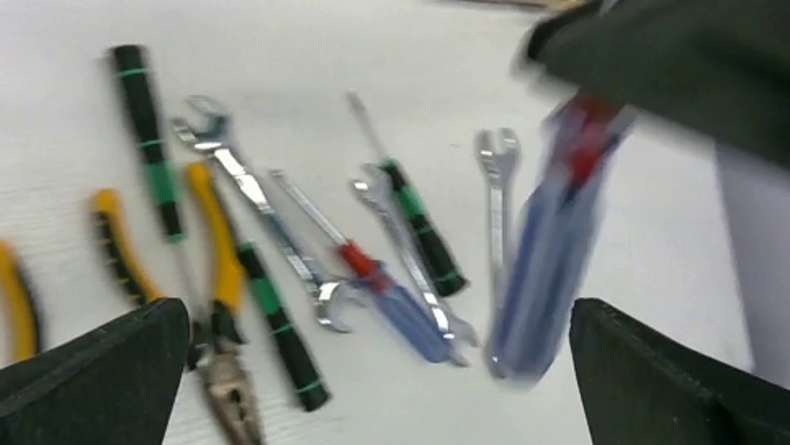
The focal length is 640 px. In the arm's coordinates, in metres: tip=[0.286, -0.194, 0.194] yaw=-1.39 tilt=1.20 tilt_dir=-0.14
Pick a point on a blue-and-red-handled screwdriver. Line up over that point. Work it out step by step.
Blue-and-red-handled screwdriver: at (545, 257)
Where the gripper would land: (130, 340)
Offset right in the picture ≈ 0.047 m
Offset up in the picture ≈ 0.016 m
Picture right, in the arm's axes = (cos(yaw), sin(yaw)) = (cos(-1.39), sin(-1.39)) = (0.180, -0.984)
Picture up, in the arm's axes = (-sin(yaw), cos(yaw)) = (0.984, 0.180)
Move = offset right · picture right + offset up · picture up = 0.047 · (0.180, -0.984) + 0.016 · (0.984, 0.180) = (0.024, -0.043) m
New position = tip + move = (0.286, -0.194) + (0.024, -0.043) = (0.310, -0.237) m
Length of the move = √(0.024² + (-0.043)²) = 0.049 m
Lined up already (within 0.02 m)? 0.049 ≥ 0.02, so no
